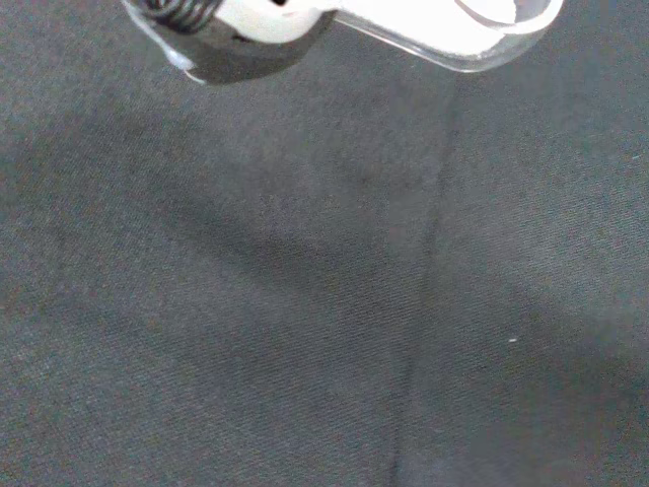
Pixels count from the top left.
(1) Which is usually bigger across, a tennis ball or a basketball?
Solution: A basketball
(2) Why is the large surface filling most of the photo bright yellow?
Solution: It isn't bright yellow; it is dark grey.
(3) Compare the spot at pixel column 304, row 367 with the spot at pixel column 450, row 159: which one is closer to the camera?
Solution: spot at pixel column 304, row 367
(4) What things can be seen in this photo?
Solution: A device with white, black and clear parts at the top edge, a creased cloth-like surface, and a few tiny pale specks.
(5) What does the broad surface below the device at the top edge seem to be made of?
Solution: Woven fabric
(6) What is the distance between the spot at pixel column 304, row 367 and the spot @ column 304, row 304, measured point to point in millimetres?
Solution: 16
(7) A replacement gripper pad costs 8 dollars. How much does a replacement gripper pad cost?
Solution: 8 dollars
(8) How far does the spot @ column 304, row 304 lie from the point of view of this shot in millimetres?
Solution: 152
